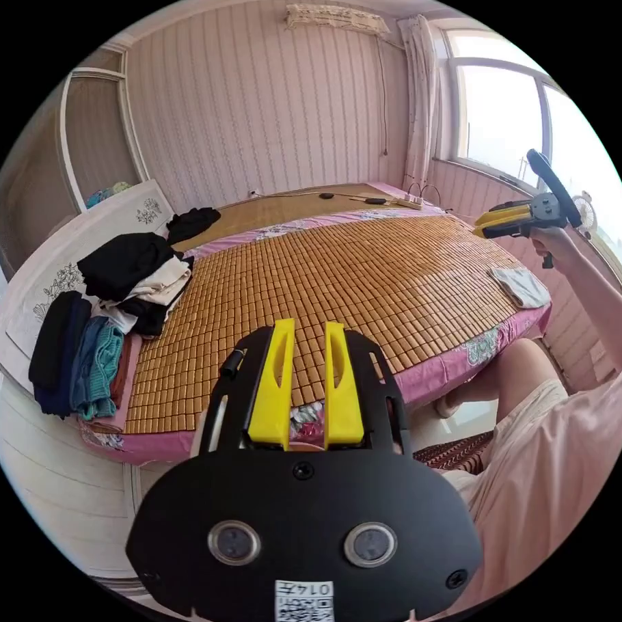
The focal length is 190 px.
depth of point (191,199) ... 160 cm
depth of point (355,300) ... 61 cm
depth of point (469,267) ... 69 cm
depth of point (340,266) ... 75 cm
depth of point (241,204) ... 167 cm
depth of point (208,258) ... 94 cm
